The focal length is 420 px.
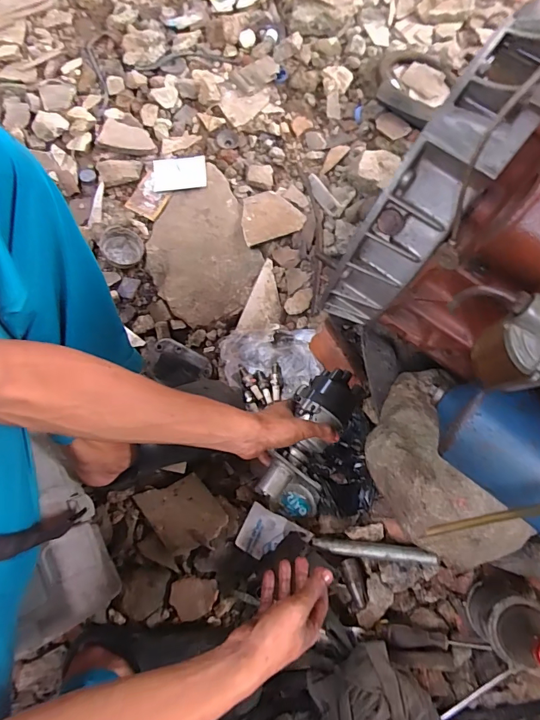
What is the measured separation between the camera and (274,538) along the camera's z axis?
2.087ft

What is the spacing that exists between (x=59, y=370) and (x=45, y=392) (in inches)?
0.90

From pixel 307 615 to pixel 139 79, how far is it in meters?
1.031

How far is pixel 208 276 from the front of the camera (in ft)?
2.507

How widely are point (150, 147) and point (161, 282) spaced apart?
30.4 cm

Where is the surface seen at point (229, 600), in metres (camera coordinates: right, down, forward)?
(-0.061, 0.364, 0.631)

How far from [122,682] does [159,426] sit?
22.4cm

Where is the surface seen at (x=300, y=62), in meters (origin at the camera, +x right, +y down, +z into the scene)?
(0.066, -0.643, 0.900)

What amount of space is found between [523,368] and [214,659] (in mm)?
375

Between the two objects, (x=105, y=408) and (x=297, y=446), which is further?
(x=297, y=446)

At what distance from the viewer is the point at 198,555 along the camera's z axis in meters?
0.634

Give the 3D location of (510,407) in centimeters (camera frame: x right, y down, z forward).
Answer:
(22.5, 4.5, 39.0)

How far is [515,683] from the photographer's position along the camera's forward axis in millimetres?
586

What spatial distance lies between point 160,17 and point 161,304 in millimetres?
693

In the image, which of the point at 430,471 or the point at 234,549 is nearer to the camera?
the point at 430,471

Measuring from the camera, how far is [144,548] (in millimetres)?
646

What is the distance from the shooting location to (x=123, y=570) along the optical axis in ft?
2.075

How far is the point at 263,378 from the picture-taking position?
69.8 cm

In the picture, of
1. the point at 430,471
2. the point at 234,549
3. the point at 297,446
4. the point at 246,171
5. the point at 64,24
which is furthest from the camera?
the point at 64,24

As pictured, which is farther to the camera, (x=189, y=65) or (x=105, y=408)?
(x=189, y=65)

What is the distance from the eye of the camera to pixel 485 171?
0.344 meters

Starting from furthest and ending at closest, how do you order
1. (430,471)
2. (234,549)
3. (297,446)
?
(234,549), (297,446), (430,471)

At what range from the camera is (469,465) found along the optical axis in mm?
404
